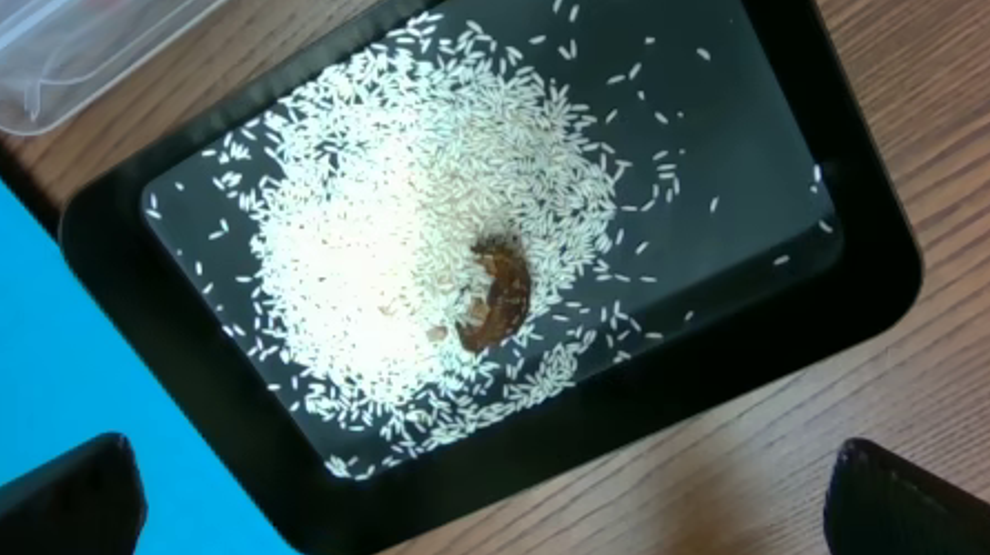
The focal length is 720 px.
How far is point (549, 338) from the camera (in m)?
0.307
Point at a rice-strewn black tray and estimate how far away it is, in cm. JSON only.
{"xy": [780, 260], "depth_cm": 29.2}
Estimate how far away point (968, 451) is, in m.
0.320
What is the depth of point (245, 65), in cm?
28.0
